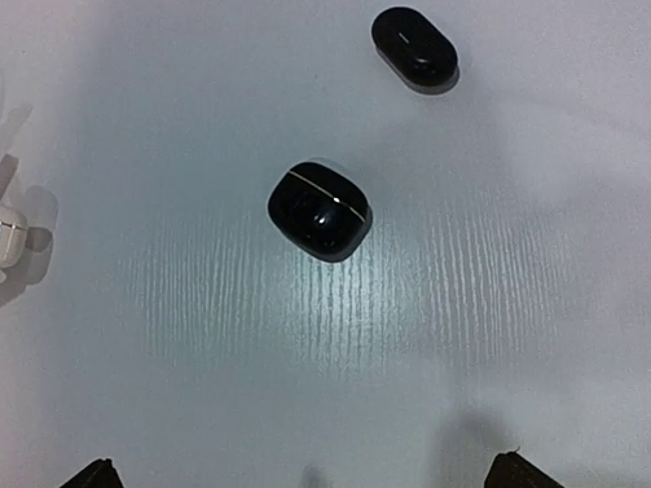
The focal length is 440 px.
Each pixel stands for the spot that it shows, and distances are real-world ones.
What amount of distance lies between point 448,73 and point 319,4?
0.404 feet

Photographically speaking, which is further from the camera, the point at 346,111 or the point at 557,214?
the point at 346,111

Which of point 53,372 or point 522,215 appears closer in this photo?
point 522,215

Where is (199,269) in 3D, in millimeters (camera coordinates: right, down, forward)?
(-78, 16, 266)

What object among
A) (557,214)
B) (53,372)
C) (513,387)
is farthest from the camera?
(53,372)

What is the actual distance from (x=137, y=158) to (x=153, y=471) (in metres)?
0.216

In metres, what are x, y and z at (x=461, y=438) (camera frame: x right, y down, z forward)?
(0.075, 0.104, 0.216)

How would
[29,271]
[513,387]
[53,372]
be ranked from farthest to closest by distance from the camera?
1. [29,271]
2. [53,372]
3. [513,387]

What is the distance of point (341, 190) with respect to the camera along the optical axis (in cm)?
24.0

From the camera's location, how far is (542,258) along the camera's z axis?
0.234 metres

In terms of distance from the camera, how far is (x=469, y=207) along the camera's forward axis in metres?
0.249

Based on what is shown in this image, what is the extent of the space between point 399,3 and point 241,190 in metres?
0.186

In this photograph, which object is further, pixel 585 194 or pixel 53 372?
pixel 53 372

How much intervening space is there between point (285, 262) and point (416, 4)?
0.215 m

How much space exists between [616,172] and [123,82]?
1.220 feet

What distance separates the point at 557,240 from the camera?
235 mm

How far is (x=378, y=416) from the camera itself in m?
0.227

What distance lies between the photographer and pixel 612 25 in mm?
267

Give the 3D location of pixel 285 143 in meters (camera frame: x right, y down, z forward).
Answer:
(-0.025, -0.065, 0.279)

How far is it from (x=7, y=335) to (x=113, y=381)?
117 millimetres

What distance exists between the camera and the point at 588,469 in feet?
0.649

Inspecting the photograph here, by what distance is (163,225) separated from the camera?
0.278 meters

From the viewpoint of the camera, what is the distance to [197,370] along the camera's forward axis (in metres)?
0.249
